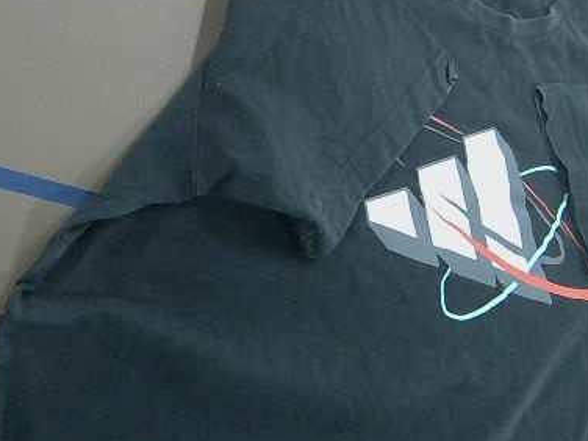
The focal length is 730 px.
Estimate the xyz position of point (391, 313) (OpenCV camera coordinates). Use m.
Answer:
(0.058, 0.056, 0.450)

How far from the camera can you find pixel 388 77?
47.9 cm

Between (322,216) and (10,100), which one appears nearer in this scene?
(10,100)

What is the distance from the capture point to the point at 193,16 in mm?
413

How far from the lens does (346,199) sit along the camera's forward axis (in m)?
0.440

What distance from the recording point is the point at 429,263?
0.474 meters

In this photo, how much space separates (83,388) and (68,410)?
1.2 cm

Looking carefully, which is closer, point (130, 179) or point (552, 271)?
point (130, 179)

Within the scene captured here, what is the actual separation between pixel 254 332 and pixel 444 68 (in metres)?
0.238

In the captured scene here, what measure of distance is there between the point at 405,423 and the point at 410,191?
0.462ft

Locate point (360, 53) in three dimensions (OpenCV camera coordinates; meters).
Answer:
(0.043, -0.108, 0.469)

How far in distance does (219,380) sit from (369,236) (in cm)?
13.1

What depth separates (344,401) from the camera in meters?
0.421

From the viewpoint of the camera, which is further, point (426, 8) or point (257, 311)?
point (426, 8)

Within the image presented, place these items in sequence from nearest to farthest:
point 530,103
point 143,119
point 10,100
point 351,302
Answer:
1. point 10,100
2. point 143,119
3. point 351,302
4. point 530,103

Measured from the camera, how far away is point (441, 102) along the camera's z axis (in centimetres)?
50.2

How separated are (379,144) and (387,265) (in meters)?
0.076

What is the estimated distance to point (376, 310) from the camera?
44.4 centimetres

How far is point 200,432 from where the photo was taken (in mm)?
374

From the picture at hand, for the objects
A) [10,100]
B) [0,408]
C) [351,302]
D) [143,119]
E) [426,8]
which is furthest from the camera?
[426,8]

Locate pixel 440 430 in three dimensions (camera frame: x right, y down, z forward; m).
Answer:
(0.087, 0.125, 0.455)

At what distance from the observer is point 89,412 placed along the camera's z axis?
347 mm

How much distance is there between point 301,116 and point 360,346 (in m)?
0.139
